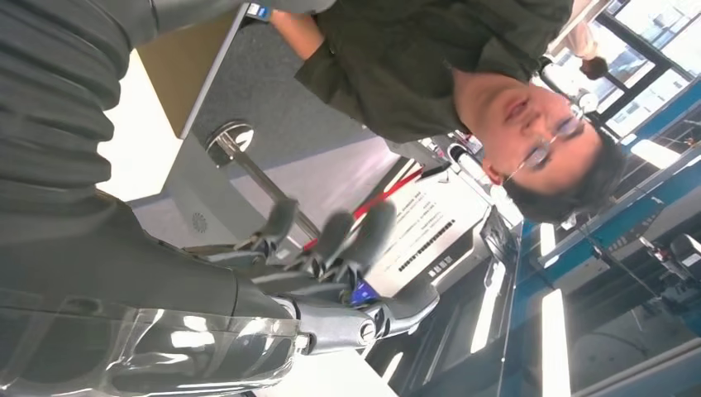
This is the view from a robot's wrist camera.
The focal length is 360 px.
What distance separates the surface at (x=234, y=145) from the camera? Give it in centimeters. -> Close to 221.9 cm.
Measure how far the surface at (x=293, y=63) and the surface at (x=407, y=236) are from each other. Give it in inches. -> Roughly 205.1 in in a straight line.
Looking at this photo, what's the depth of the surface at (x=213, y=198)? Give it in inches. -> Close to 58.6 in.
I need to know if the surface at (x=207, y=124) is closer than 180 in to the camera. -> Yes.
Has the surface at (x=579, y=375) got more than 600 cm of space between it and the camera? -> No.
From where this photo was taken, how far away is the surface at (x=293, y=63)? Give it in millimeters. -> Its depth is about 2237 mm.
